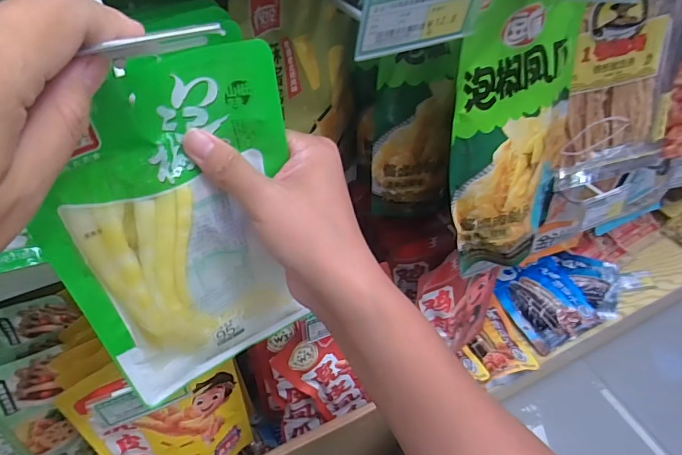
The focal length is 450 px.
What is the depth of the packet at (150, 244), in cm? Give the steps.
Edge pixels: (157, 55), (157, 406)
True size ≈ 22.7 cm
Size in pixels = 406 - 55 = 351 px
Distance = focal length * true size / size in pixels = 450 * 22.7 / 351 = 29.1 cm
